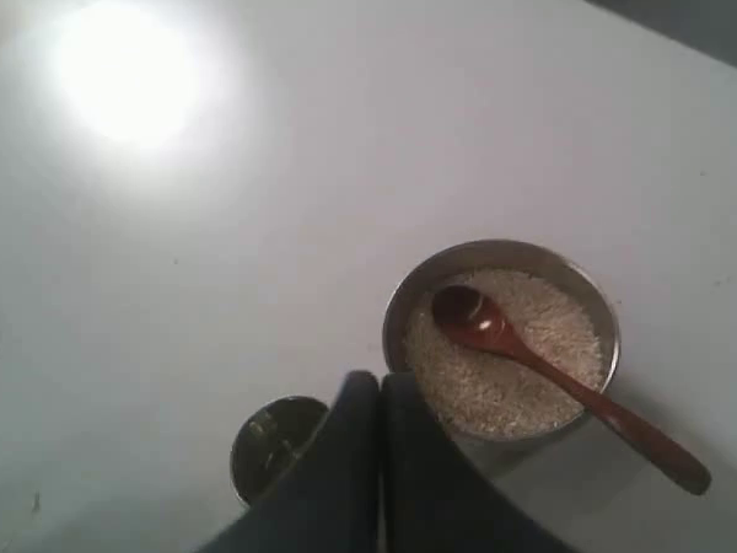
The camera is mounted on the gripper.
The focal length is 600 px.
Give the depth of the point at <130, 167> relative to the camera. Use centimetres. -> 62 centimetres.
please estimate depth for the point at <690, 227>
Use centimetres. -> Around 47 centimetres.
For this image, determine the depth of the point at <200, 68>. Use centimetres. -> Around 70 centimetres.
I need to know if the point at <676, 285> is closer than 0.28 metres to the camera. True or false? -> False.
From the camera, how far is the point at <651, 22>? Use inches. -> Close to 24 inches.
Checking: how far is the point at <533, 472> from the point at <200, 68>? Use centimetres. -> About 57 centimetres apart.
